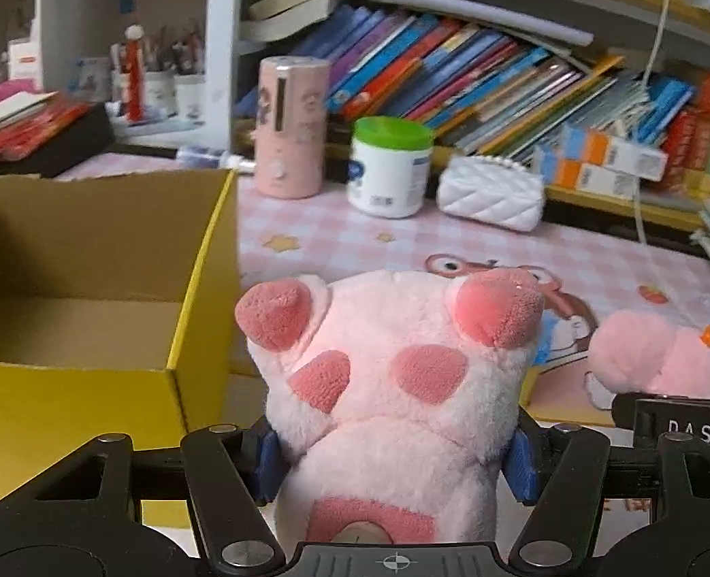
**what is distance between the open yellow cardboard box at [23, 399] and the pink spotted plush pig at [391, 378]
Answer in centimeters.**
approximately 17.7 cm

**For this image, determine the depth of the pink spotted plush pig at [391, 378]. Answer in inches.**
approximately 4.4 in

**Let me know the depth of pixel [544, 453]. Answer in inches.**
approximately 3.9 in

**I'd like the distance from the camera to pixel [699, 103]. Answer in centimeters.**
approximately 59.6 cm

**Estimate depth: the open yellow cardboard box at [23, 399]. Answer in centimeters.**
approximately 18.8 cm

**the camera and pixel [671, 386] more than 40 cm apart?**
no

